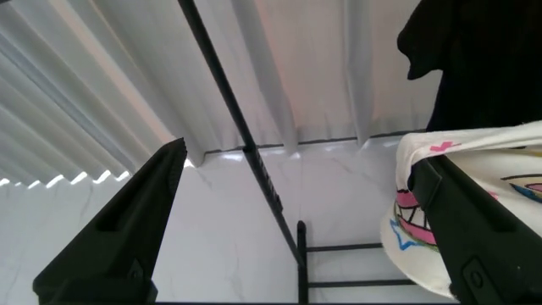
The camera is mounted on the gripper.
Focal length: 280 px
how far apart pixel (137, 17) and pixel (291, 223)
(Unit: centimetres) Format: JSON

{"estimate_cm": 110}

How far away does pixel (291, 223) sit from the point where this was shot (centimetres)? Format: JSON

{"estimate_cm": 128}

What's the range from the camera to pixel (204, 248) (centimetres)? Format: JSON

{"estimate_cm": 131}

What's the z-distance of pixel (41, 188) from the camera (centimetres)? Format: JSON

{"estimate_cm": 188}

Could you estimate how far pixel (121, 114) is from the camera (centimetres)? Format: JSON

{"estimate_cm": 141}

